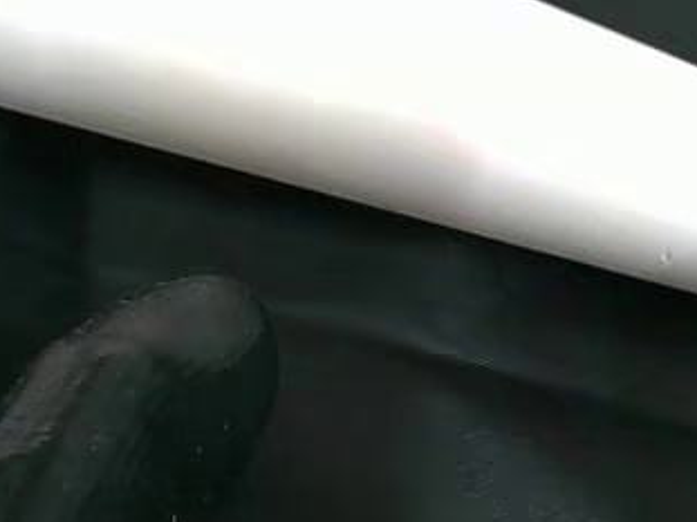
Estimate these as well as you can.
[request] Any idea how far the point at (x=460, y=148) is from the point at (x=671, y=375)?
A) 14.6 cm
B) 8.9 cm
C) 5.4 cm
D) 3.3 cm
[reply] C
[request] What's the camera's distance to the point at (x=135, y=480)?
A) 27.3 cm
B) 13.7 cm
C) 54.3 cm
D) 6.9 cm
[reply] D
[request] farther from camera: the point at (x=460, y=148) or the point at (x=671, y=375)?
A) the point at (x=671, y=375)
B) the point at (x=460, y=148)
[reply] A
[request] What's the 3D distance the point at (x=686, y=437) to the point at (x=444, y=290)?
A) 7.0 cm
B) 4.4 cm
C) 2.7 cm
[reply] B
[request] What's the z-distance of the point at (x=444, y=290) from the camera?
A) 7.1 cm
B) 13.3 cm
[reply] B
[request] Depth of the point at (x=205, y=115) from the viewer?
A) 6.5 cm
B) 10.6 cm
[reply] B
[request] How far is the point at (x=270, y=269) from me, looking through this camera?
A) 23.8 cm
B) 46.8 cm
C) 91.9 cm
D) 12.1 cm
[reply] D
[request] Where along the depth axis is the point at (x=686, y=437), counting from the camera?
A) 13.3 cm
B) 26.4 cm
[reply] A
